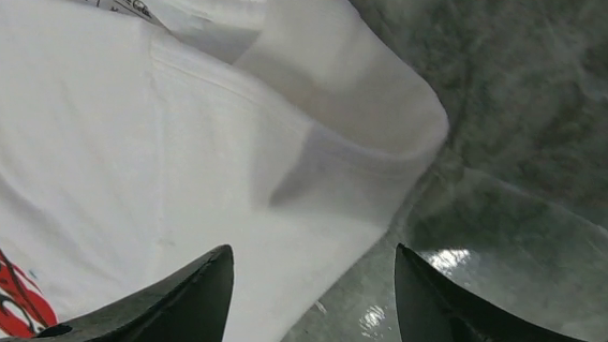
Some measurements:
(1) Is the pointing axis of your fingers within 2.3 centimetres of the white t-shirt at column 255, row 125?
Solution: No.
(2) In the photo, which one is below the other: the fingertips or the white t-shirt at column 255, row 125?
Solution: The fingertips.
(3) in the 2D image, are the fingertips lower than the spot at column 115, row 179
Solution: Yes.
